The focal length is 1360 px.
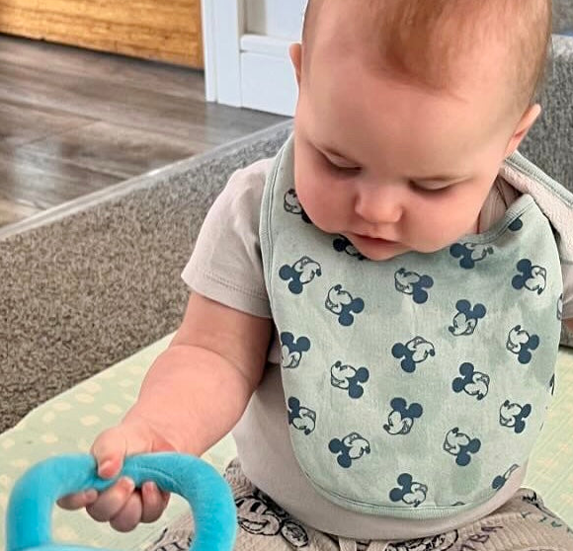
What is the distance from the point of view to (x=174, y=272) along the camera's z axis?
1684mm

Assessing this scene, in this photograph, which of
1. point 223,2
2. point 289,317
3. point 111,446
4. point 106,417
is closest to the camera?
point 111,446

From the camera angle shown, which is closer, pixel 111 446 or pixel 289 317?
pixel 111 446

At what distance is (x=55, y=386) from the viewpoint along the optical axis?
1.40 m

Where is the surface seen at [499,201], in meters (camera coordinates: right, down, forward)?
(0.14, -0.05, 0.91)

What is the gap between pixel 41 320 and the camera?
5.10ft

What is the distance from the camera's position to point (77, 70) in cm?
266

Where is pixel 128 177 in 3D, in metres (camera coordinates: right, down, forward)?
(-0.23, -0.14, 2.06)

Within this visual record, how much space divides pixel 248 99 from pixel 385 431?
1.63 metres

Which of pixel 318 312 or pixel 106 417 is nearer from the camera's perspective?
pixel 318 312

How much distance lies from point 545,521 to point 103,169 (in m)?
1.30

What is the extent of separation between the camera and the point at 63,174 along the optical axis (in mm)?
2079

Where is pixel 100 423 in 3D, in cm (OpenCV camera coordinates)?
(-17, 13, 123)

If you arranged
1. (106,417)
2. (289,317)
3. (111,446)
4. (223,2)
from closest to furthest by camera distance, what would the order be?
(111,446), (289,317), (106,417), (223,2)

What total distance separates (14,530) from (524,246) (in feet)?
1.30

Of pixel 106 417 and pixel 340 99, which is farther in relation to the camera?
pixel 106 417

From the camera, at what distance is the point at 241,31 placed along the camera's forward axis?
241 cm

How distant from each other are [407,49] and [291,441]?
0.95ft

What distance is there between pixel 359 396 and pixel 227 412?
0.28ft

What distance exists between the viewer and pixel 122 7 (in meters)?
2.70

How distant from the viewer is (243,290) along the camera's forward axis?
88cm

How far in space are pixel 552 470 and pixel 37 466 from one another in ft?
1.98

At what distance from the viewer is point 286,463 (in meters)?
0.91
